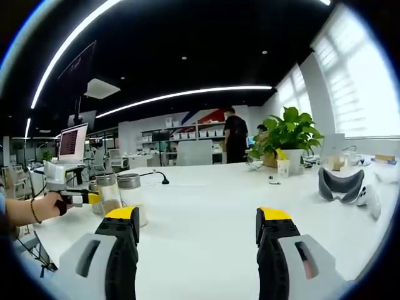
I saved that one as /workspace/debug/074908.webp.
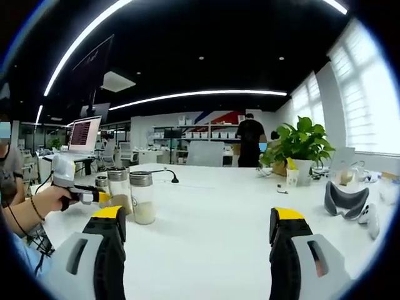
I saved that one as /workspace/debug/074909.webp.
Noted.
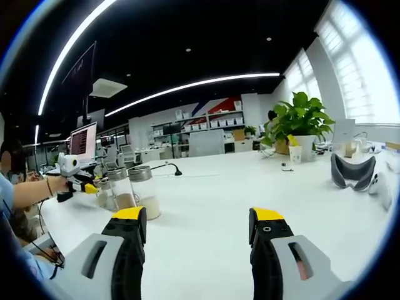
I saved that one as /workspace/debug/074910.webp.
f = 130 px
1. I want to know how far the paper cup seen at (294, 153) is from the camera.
499 millimeters
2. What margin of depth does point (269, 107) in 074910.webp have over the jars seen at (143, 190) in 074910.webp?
4354 millimeters
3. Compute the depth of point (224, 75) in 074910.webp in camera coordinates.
3290 millimeters
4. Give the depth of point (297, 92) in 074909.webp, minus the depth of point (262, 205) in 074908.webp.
2418 millimeters
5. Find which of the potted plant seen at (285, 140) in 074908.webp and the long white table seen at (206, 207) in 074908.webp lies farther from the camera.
the potted plant
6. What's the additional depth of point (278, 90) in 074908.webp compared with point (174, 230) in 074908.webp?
3070 millimeters
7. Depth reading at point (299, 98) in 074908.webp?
2280 millimeters
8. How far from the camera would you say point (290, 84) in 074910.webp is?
2802 millimeters
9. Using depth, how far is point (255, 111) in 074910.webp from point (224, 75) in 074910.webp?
2183 millimeters
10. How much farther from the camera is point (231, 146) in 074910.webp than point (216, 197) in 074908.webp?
2823 millimeters
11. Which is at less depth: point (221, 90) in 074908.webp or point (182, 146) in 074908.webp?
point (182, 146) in 074908.webp
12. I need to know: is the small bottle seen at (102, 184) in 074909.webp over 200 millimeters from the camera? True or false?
true
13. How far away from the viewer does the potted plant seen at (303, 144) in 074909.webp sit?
520 millimeters
